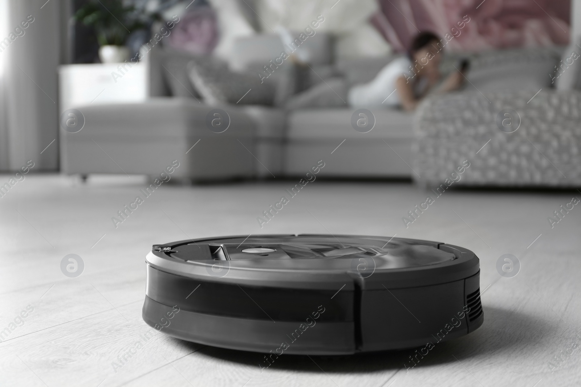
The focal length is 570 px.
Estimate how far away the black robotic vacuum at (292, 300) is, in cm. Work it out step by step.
Endpoints: (144, 296), (481, 296)
Physical size ≈ 28.8 cm
Size in pixels = 481 − 144 = 337 px
Distance = focal length × physical size ÷ size in pixels = 570 × 28.8 ÷ 337 = 48.7 cm
